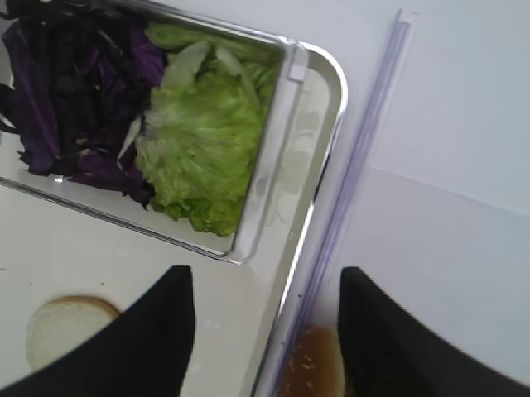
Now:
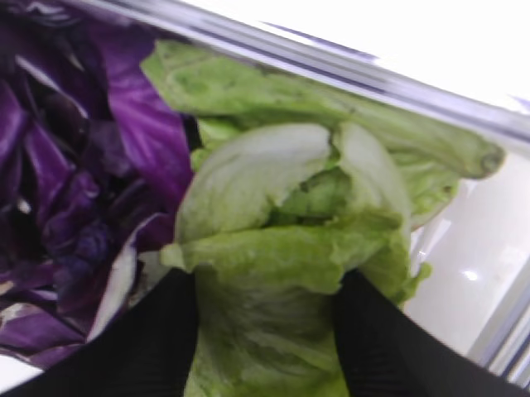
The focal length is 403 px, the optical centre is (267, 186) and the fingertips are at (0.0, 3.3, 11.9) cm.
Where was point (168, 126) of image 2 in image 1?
[155, 57]
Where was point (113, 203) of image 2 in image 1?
[132, 94]
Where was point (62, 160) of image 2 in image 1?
[112, 70]
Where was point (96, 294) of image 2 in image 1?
[123, 136]
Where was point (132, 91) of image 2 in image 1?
[141, 45]
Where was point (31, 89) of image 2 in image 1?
[102, 42]
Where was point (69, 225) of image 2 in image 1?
[114, 100]
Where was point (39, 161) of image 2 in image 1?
[103, 71]
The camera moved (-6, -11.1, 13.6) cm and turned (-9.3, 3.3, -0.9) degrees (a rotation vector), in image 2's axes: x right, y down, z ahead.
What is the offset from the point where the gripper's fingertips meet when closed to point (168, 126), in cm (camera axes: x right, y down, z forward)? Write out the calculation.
In image 1: (155, 57)
Lens distortion: small
Without the rotation = (155, 57) rotated by (9.3, -3.3, 0.9) degrees = (123, -25)
Parallax in y = -25 - 126 = -151 px
Pixels from centre = -25 - 186 = -211 px
Depth = (focal length × move down - pixels from centre × move ahead) / parallax = (403 × (-11.1) - (-211) × 13.6) / (-151) = (-4473.3 - (-2869.6)) / (-151) = -1603.7 / (-151) = 10.6 cm
Right of the camera = (x - centre x) × depth / focal length = (168 - 267) × 10.6 / 403 = -2.6 cm
Down from the camera = (y - centre y) × depth / focal length = (126 - 186) × 10.6 / 403 = -1.6 cm
Offset = (right, down, depth) - fingertips = (-2.6, -1.6, 10.6) - (0.0, 3.3, 11.9) = (-2.6, -4.9, -1.3) cm
Between the fingers? no
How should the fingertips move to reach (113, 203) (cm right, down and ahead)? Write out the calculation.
In image 1: (132, 94)
Lens distortion: small
Without the rotation = (132, 94) rotated by (9.3, -3.3, 0.9) degrees = (100, 16)
Parallax in y = 16 - 203 = -187 px
Pixels from centre = 16 - 186 = -170 px
Depth = (focal length × move down - pixels from centre × move ahead) / parallax = (403 × (-11.1) - (-170) × 13.6) / (-187) = (-4473.3 - (-2312)) / (-187) = -2161.3 / (-187) = 11.6 cm
Right of the camera = (x - centre x) × depth / focal length = (113 - 267) × 11.6 / 403 = -4.4 cm
Down from the camera = (y - centre y) × depth / focal length = (203 - 186) × 11.6 / 403 = 0.5 cm
Offset = (right, down, depth) - fingertips = (-4.4, 0.5, 11.6) - (0.0, 3.3, 11.9) = (-4.4, -2.8, -0.3) cm
Between the fingers? no
